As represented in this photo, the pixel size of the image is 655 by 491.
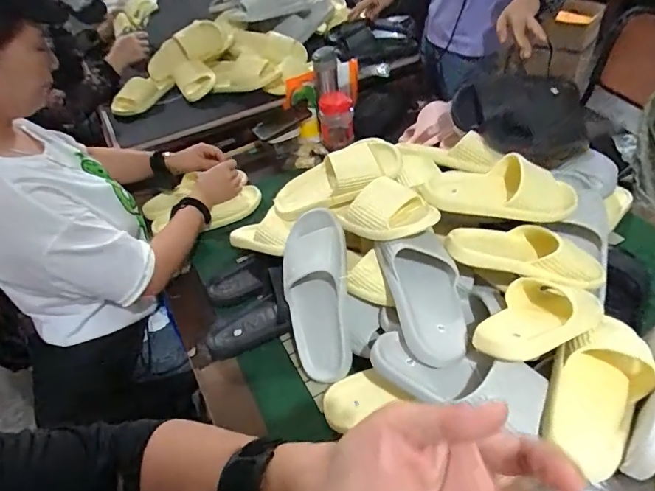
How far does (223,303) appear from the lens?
2.702ft

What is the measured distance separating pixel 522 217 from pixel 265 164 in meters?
0.670

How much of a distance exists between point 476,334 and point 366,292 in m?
0.194

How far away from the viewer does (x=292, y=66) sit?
1211 millimetres

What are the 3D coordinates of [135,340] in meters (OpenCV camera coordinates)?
(-0.401, 0.198, 0.920)

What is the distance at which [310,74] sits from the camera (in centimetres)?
116.1

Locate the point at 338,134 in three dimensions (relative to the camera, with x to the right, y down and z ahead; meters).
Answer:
(0.029, -0.301, 1.197)

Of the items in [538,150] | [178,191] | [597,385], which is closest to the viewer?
[597,385]

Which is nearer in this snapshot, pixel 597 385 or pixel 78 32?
pixel 597 385

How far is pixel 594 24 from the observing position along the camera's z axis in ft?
7.166

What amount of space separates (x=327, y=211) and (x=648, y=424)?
506 mm

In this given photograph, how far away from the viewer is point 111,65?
4.159 ft

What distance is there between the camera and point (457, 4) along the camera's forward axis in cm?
120.9

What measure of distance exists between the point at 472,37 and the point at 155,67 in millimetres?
884

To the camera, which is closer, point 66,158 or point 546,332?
point 546,332

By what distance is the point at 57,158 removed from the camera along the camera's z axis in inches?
31.33

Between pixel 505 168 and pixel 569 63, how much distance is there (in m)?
1.994

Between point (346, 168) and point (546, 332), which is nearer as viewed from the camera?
point (546, 332)

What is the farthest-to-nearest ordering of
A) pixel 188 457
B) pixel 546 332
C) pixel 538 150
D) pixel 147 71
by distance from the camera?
pixel 147 71
pixel 538 150
pixel 546 332
pixel 188 457

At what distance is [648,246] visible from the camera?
0.840 meters

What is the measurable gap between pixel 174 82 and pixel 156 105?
0.344ft

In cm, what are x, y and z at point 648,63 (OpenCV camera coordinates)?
(102.5, -58.0, 140.7)

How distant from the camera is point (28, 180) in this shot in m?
0.658
